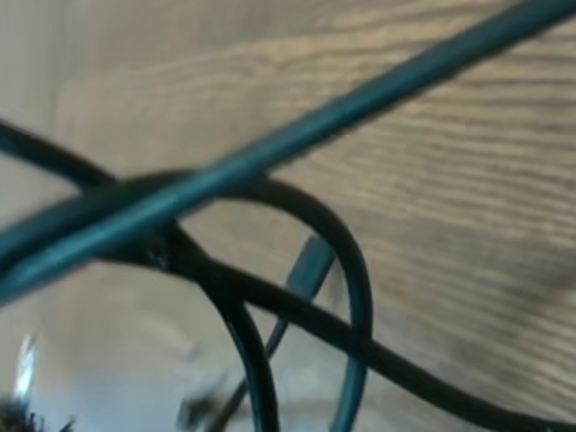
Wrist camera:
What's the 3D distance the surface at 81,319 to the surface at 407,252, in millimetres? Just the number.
438

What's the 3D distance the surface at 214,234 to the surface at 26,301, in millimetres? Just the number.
504

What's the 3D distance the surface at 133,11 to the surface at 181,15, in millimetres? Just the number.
113

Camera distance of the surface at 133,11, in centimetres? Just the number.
48.4

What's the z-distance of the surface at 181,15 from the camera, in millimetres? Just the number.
390

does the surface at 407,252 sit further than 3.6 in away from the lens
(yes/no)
yes

